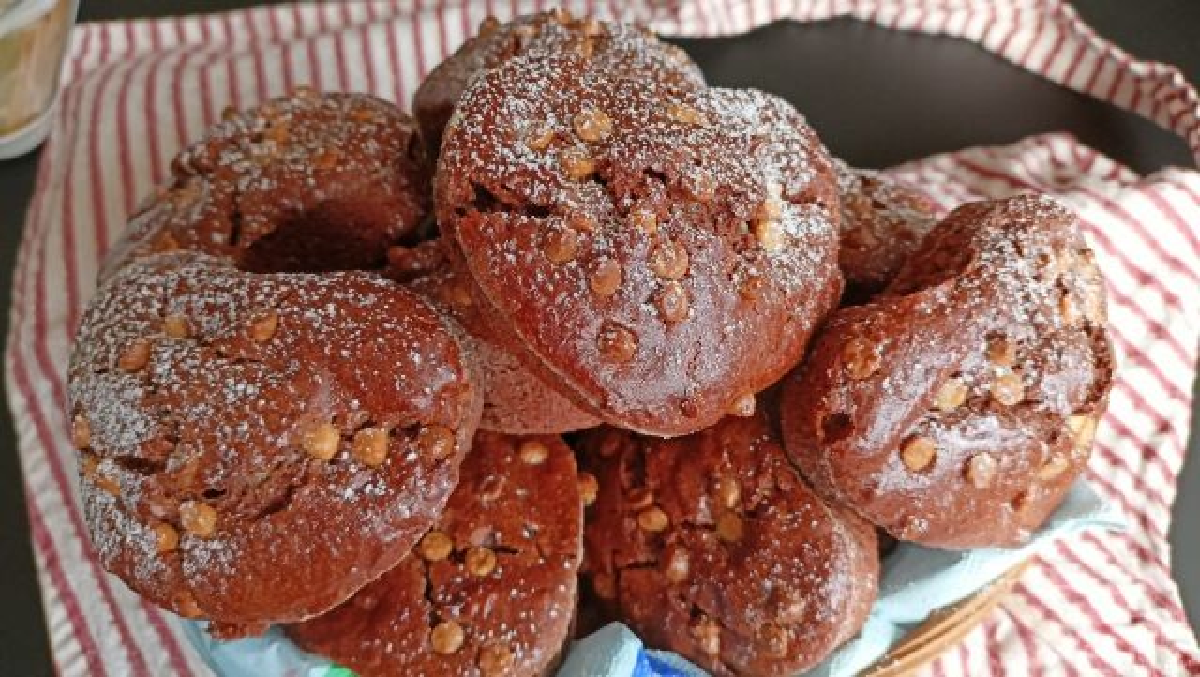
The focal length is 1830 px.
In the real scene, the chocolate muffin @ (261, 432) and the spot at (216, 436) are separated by 0.9 cm, point to point.
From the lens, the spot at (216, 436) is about 36.4 cm away.
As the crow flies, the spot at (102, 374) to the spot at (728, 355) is 12.9 cm.
